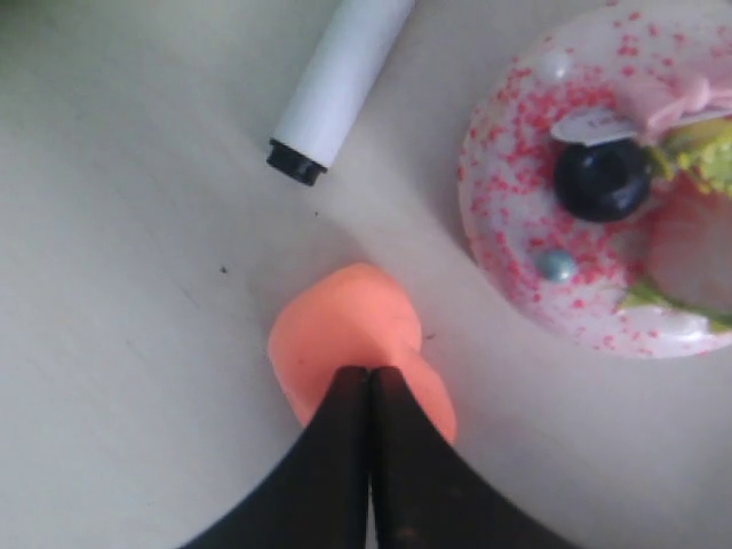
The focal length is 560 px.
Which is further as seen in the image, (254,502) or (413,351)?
(413,351)

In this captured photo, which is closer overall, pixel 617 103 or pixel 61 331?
pixel 617 103

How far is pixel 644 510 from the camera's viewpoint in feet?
0.451

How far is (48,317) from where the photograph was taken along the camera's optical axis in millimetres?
149

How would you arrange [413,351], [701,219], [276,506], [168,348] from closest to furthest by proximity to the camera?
[276,506]
[701,219]
[413,351]
[168,348]

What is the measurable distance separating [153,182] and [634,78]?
4.35 inches

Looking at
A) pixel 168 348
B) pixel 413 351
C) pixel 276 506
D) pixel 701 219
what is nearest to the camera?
pixel 276 506

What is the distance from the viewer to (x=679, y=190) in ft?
0.300

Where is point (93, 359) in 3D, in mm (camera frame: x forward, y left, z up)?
(148, 71, -28)

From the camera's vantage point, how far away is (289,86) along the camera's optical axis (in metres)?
0.139

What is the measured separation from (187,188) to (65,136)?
0.112ft

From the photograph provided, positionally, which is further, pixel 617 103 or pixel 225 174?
pixel 225 174

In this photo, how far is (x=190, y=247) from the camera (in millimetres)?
144

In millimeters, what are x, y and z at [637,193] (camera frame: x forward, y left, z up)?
(91, -44, 9)

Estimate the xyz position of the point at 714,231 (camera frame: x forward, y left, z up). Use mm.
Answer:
(88, -54, 3)

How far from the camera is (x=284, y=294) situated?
14.2 cm

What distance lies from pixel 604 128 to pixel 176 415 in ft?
0.396

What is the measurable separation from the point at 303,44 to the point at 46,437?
12.2 cm

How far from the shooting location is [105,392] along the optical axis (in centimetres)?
14.8

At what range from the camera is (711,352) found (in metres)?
0.134

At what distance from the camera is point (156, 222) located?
0.144m

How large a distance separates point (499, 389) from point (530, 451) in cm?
1.7

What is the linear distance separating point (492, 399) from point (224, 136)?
93 mm
